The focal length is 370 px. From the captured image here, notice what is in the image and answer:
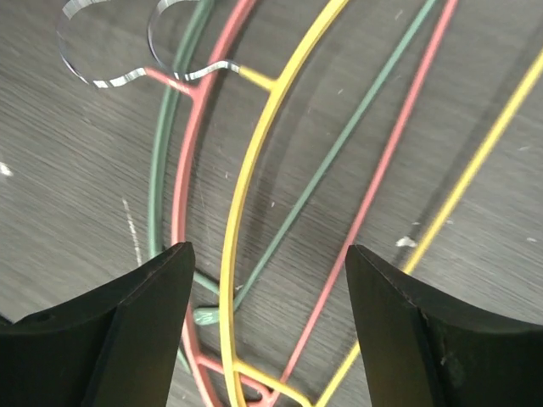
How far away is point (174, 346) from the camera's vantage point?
0.12 meters

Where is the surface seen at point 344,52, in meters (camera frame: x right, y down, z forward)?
(0.042, -0.088, 0.215)

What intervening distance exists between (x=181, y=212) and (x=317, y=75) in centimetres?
12.0

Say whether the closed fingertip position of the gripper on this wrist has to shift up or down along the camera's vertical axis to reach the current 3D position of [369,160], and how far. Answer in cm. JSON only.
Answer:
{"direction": "up", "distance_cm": 4.5}

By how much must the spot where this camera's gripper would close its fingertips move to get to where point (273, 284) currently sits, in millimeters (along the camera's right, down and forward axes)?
(3, 31, 83)

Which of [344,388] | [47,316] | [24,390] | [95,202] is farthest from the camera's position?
[95,202]

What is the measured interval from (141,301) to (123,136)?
0.18 m

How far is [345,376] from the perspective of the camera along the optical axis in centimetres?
22.8

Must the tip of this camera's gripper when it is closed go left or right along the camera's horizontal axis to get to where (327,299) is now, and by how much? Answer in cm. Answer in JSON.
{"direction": "right", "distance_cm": 3.6}

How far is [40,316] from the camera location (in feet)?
0.25

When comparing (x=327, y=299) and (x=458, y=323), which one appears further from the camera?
(x=327, y=299)

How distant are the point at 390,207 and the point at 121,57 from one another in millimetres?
196

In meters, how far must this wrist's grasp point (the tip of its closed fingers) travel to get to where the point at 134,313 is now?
0.07

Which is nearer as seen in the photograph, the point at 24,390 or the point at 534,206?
the point at 24,390

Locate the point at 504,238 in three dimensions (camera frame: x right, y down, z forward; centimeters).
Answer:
(13.3, 2.0, 20.6)

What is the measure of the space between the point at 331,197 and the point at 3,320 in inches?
10.18

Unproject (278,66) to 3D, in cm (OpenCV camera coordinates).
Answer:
(0.4, -8.3, 22.2)

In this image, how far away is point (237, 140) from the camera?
0.23 m

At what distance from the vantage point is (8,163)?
0.26 meters

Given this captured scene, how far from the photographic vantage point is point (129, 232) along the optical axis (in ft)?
0.81

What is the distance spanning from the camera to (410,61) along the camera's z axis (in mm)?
208

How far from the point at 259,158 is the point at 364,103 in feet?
0.23

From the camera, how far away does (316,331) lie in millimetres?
229

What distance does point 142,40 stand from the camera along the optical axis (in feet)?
0.78

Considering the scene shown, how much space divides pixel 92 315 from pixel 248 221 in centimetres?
16.0

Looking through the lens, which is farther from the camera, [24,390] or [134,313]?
[134,313]

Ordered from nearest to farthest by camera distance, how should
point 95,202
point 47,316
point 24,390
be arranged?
point 24,390 < point 47,316 < point 95,202
